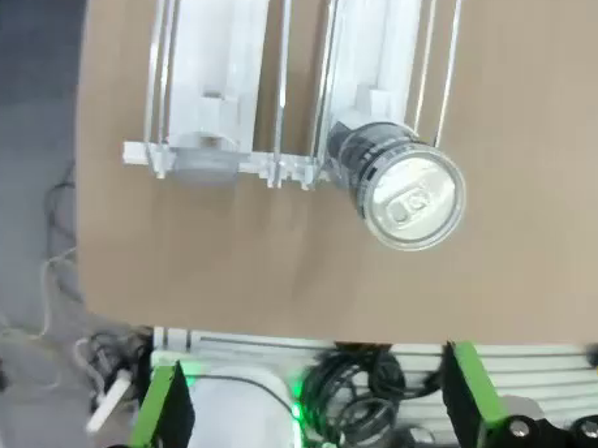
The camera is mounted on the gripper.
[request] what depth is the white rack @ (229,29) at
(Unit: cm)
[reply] 32.8 cm
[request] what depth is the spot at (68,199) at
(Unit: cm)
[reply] 129.1 cm
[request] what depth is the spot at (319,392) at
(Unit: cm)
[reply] 57.9 cm
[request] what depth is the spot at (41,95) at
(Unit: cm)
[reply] 118.7 cm
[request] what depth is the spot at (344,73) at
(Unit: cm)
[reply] 34.7 cm
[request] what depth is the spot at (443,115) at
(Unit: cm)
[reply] 37.0 cm
